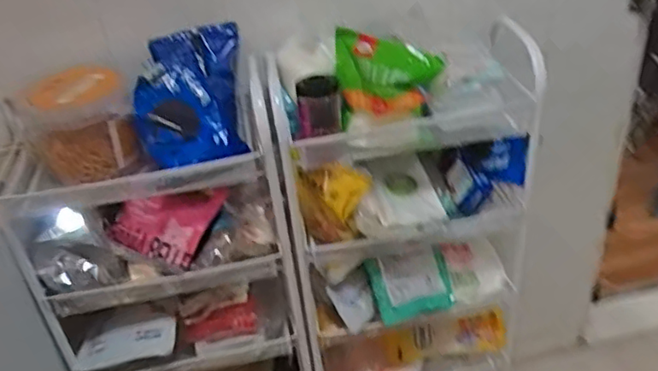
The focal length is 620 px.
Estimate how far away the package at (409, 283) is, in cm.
115.5
